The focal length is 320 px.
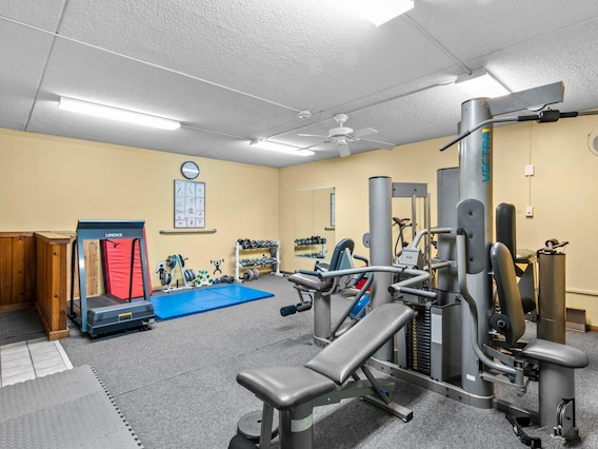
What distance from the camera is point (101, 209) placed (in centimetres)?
536

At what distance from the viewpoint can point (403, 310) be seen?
2.03m

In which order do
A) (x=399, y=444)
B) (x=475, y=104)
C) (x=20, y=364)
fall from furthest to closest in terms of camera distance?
(x=20, y=364)
(x=475, y=104)
(x=399, y=444)

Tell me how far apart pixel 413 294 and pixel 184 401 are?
5.87 feet

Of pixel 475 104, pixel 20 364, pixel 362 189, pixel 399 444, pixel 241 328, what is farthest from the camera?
pixel 362 189

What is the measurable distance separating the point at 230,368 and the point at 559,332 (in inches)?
112

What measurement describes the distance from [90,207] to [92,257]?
815 millimetres

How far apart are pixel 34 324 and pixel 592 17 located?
605 cm

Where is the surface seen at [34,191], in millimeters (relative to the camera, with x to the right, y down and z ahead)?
(-3827, -481, 4791)

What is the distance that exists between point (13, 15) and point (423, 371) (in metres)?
3.73

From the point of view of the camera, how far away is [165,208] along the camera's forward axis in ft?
19.8

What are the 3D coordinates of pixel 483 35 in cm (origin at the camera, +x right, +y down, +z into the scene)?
(131, -134, 222)

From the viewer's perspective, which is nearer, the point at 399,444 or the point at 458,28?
the point at 399,444

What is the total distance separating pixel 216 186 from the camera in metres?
6.72

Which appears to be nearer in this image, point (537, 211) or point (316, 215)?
point (537, 211)

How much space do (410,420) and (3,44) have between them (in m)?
3.85

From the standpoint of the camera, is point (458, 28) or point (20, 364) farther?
point (20, 364)

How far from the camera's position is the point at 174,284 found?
6.13m

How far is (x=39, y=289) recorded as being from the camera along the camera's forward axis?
4.41m

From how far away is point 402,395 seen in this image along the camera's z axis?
232 cm

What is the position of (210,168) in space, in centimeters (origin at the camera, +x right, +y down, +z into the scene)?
(-181, -115, 661)

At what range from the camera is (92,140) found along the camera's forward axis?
522 cm

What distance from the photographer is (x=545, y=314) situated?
106 inches
